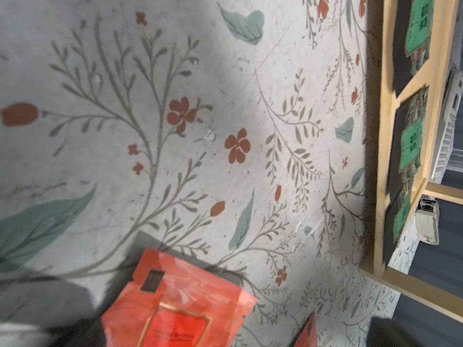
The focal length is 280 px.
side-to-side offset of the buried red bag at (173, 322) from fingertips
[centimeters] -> About 2.6 cm left, I think.
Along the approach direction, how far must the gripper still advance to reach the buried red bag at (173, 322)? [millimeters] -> The buried red bag at (173, 322): 18 mm.
